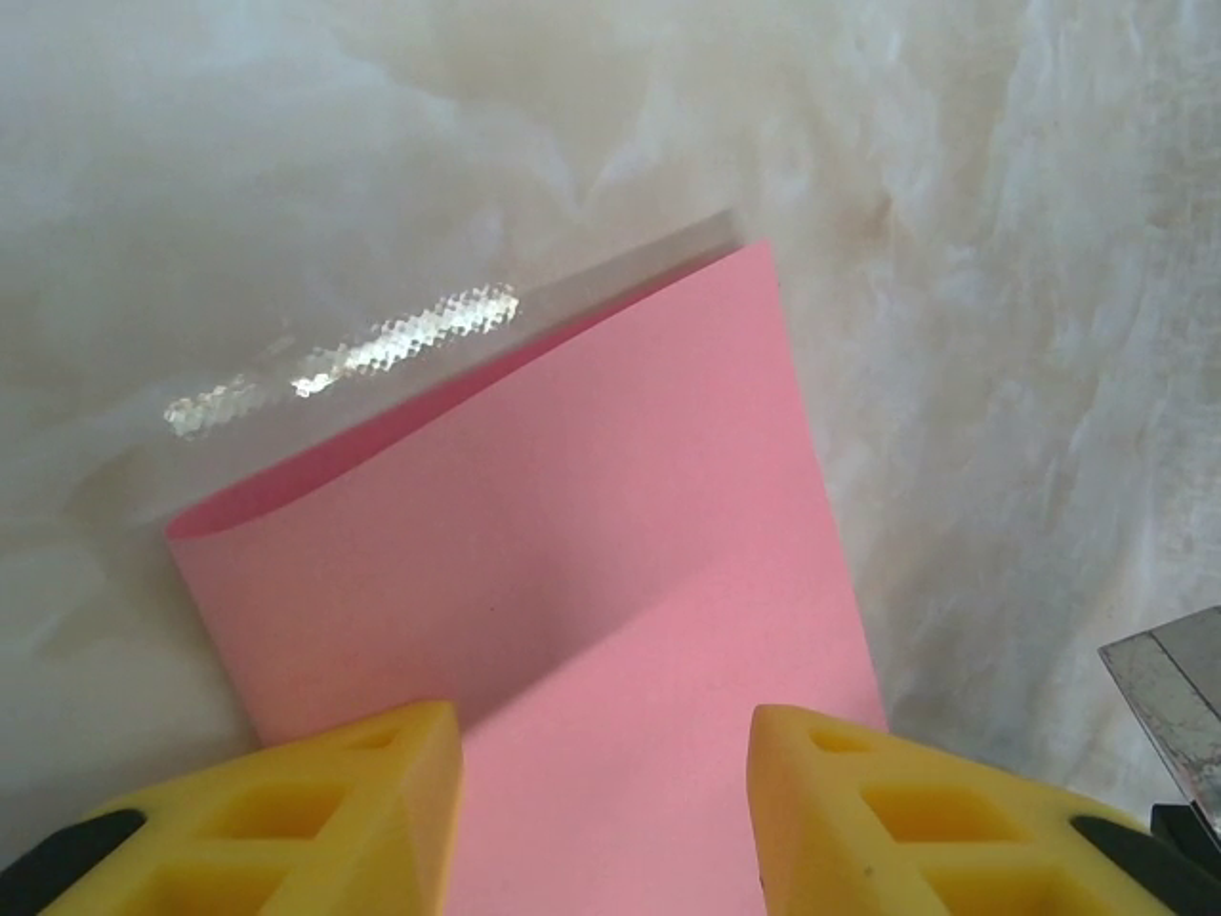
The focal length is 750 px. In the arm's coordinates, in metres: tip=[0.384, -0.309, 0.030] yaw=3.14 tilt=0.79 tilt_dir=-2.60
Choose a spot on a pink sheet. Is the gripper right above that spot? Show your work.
Pink sheet: pixel (579, 542)
Spot straight below the gripper: (540, 705)
Gap right in the picture ≈ 0.006 m
Gap up in the picture ≈ 0.022 m
Picture right, in the arm's axes = (cos(yaw), sin(yaw)) = (cos(3.14), sin(3.14)) = (-1.000, 0.002)
Picture up, in the arm's axes = (-sin(yaw), cos(yaw)) = (-0.002, -1.000)
Move = gap right · picture right + gap up · picture up = 0.006 · (-1.000, 0.002) + 0.022 · (-0.002, -1.000) = (-0.006, -0.022) m
New position = tip + move = (0.384, -0.309) + (-0.006, -0.022) = (0.378, -0.331) m
Distance to move = √((-0.006)² + (-0.022)²) = 0.023 m
Lined up (within 0.02 m)? 0.023 ≥ 0.02, so no
